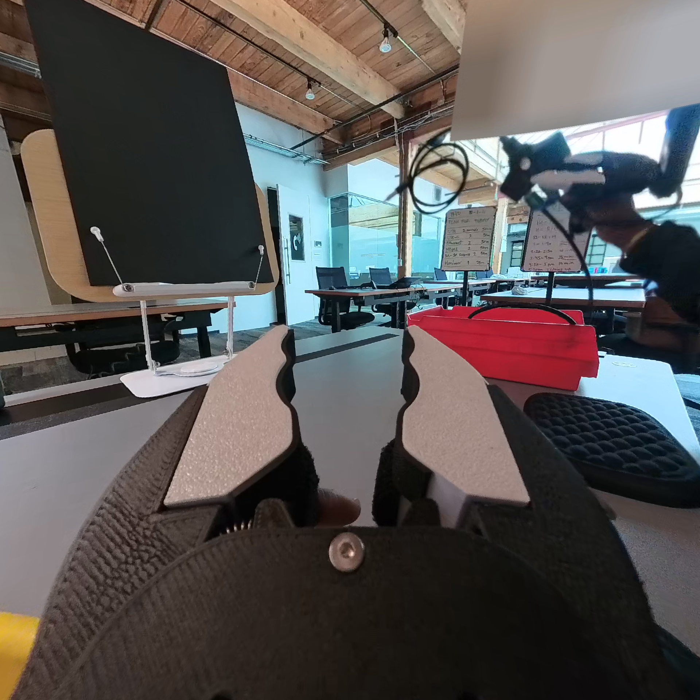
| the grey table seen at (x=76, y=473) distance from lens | 0.3 meters. |
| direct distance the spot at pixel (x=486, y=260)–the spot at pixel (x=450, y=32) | 3.0 meters. |
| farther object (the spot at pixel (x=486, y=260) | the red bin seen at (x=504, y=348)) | The spot at pixel (x=486, y=260). |
